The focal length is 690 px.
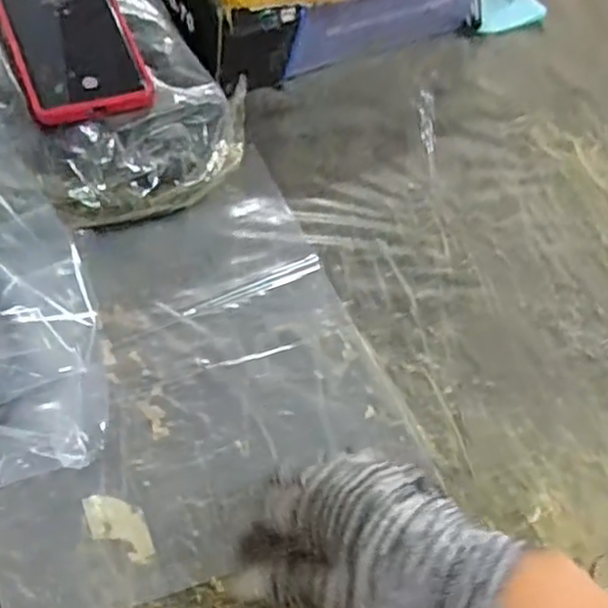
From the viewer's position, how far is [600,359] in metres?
0.48

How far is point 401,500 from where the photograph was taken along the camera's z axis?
0.966ft

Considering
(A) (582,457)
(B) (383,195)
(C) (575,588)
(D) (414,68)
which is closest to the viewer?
(C) (575,588)

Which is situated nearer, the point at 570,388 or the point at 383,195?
the point at 570,388

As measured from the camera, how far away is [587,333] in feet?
1.60

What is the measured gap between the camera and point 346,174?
21.67 inches

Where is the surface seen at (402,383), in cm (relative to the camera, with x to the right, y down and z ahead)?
(6.1, 5.2, 44.0)

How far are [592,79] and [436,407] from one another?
0.38 meters

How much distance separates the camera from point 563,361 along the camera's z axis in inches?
18.52

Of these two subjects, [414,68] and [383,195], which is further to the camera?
[414,68]

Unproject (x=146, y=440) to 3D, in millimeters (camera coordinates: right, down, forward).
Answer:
(-92, 79, 384)

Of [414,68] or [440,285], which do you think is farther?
[414,68]

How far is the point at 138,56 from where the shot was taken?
485mm

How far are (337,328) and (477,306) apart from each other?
100 millimetres

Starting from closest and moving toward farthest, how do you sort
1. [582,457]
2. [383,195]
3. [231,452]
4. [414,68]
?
[231,452] → [582,457] → [383,195] → [414,68]

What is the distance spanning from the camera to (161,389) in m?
0.41

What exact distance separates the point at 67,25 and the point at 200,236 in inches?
6.31

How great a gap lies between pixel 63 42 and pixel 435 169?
279 millimetres

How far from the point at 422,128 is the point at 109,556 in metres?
0.41

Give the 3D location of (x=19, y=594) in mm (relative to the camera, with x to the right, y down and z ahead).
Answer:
(-145, 147, 315)

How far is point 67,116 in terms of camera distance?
452 millimetres

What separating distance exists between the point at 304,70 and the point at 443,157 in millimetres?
130

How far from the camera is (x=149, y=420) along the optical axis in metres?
0.39
